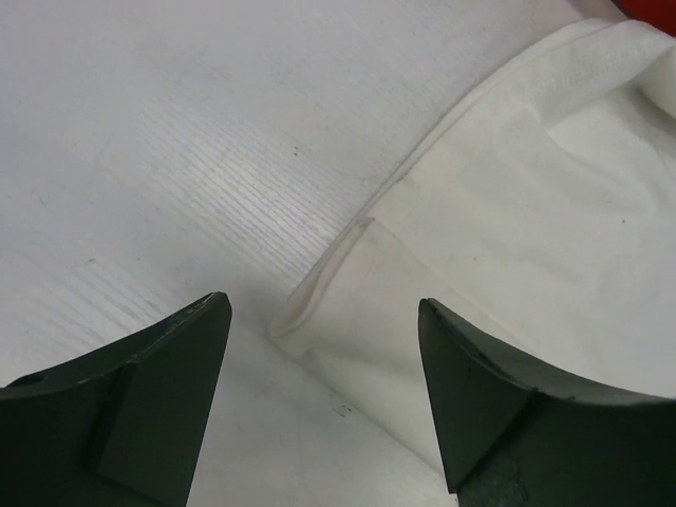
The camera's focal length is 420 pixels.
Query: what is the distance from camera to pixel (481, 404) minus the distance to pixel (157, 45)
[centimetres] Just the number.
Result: -10.8
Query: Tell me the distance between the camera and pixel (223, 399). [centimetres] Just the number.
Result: 20.1
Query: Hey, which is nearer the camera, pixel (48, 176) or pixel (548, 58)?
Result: pixel (48, 176)
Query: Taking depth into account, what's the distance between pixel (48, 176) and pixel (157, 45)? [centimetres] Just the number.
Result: 7.9
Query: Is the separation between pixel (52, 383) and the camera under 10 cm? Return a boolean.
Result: True
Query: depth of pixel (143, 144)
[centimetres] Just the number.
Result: 19.3
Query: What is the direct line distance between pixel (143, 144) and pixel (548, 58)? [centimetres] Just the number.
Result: 23.1
